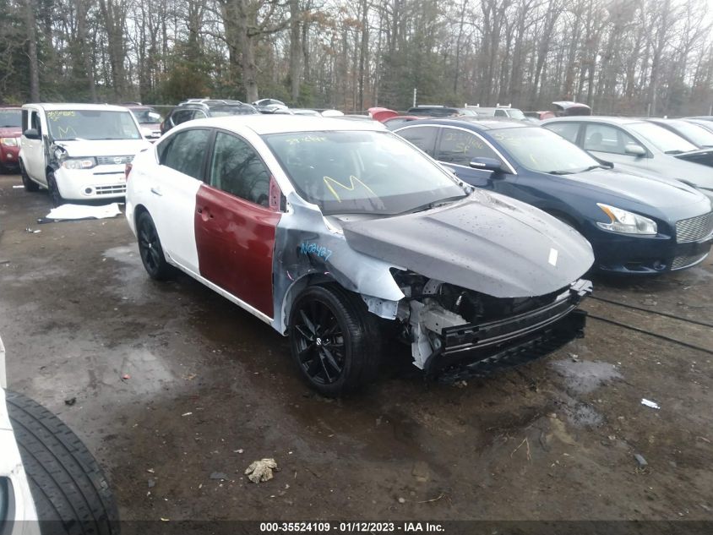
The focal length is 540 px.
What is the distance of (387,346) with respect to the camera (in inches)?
173

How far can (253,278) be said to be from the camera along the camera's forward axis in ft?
13.1

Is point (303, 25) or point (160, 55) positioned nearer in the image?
point (303, 25)

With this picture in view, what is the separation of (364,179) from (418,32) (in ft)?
116

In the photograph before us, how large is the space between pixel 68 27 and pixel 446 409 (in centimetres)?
4124

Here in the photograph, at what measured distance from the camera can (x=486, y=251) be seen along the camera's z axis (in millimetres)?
3305

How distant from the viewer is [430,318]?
10.6ft

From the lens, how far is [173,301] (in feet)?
17.6

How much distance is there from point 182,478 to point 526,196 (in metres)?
4.55

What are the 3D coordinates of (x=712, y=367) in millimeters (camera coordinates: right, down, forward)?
(2691, 754, 4119)

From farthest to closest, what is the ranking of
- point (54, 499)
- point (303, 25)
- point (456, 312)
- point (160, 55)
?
point (160, 55)
point (303, 25)
point (456, 312)
point (54, 499)

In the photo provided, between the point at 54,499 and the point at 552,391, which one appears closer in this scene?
the point at 54,499

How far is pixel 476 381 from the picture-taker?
12.8 ft

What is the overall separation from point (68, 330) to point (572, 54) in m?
43.4

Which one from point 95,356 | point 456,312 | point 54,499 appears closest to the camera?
point 54,499

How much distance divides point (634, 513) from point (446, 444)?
1.00 m

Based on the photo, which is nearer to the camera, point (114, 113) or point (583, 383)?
point (583, 383)

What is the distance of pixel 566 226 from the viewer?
417 cm

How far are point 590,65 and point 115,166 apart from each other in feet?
131

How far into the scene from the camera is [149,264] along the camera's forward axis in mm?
5858

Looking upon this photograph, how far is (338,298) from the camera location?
3.36 meters

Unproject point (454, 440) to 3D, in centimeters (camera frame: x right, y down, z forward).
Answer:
(58, 103, 323)

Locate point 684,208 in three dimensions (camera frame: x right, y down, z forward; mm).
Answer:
(3403, -613, 5651)
